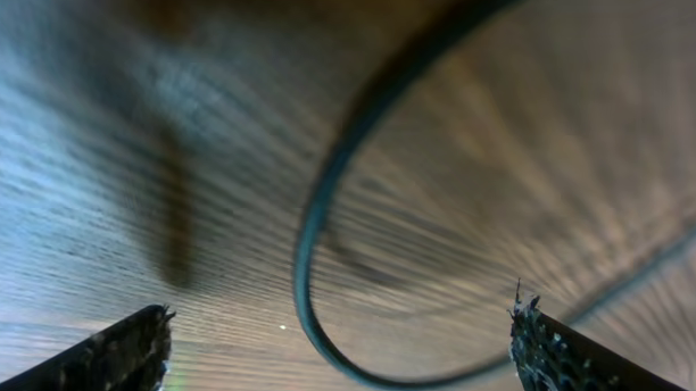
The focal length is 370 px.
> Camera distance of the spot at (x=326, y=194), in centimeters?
8.5 cm
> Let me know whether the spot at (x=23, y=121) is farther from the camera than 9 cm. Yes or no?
No
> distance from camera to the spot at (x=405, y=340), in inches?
6.4 in
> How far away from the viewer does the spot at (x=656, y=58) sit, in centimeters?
7.1 cm
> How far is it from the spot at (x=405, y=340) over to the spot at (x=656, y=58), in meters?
0.133 m
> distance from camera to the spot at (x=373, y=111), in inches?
2.7 in
